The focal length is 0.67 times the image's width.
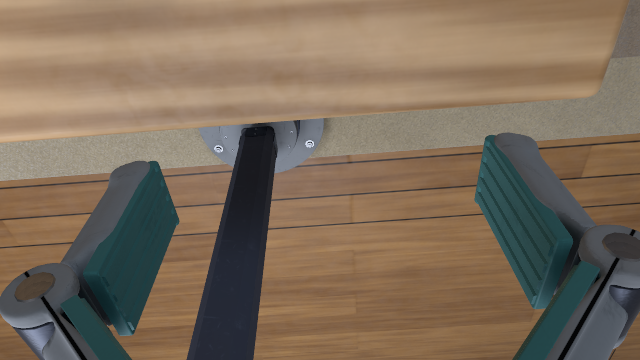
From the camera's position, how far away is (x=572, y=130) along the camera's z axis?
51.04 inches

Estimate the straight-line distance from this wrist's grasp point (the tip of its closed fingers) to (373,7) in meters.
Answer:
0.334

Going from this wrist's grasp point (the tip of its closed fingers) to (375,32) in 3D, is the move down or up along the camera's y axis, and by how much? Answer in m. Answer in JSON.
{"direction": "up", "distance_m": 0.147}

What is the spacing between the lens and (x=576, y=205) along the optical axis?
0.331 feet

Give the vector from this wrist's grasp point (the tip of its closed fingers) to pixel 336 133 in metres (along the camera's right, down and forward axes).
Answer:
(0.048, -0.137, 1.151)

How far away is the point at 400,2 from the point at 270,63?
0.466 feet

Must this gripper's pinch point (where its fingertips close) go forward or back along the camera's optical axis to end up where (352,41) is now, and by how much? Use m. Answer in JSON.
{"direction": "forward", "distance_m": 0.304}

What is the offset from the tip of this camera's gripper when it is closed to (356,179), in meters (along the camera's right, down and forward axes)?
(0.118, -0.001, 1.281)

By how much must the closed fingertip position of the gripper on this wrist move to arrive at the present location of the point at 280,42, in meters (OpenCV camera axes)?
(-0.041, -0.138, 0.303)

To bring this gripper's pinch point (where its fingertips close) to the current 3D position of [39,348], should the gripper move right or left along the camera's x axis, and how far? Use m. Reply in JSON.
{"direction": "left", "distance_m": 0.061}

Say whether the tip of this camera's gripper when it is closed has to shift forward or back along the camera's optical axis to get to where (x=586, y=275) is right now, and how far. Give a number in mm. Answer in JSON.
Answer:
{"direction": "back", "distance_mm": 52}

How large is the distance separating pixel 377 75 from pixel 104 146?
3.588 feet

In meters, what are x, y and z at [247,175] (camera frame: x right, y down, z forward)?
(-0.165, -0.010, 0.989)

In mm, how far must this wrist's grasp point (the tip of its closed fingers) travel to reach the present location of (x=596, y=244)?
74

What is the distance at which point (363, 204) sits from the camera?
148.1 centimetres

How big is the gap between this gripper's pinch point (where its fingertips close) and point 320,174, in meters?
1.267

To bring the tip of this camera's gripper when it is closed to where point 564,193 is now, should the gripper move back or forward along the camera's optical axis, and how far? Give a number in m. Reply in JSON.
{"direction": "back", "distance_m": 0.032}

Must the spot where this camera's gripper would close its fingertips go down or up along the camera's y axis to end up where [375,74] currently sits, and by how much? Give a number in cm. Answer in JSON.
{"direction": "up", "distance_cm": 11.1}

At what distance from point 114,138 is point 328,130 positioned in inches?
24.84

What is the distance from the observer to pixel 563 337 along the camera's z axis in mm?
75
